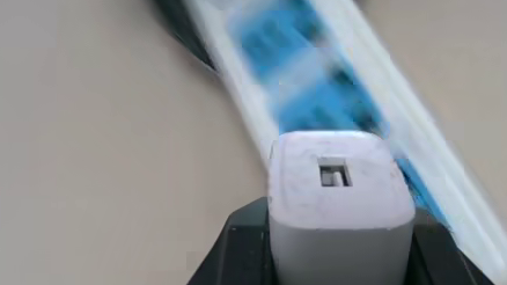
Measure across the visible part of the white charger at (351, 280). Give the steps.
True span: about 2.0 cm
Opposite edges: (277, 280), (402, 280)
Span in pixels = 402 - 277 = 125 px
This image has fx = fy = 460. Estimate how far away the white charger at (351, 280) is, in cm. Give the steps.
Distance from the camera = focal length * true span / span in pixels = 460 * 2.0 / 125 = 7.4 cm
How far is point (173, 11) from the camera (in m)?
0.222
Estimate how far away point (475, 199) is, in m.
0.142
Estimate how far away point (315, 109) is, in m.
0.175
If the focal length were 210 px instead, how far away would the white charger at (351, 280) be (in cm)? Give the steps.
Distance from the camera = focal length * true span / span in pixels = 210 * 2.0 / 125 = 3.4 cm
